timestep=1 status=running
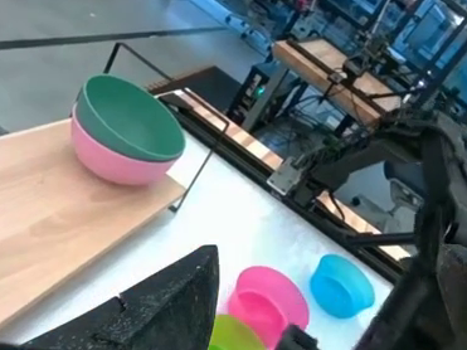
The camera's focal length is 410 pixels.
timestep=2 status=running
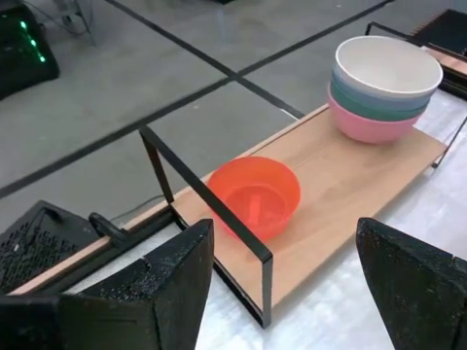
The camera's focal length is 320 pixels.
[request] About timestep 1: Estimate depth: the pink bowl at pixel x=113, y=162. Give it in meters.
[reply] 0.56 m
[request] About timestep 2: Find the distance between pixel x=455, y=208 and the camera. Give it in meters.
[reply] 0.47 m
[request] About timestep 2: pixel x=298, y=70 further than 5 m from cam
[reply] no
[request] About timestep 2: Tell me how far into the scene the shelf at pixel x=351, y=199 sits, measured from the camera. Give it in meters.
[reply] 0.43 m
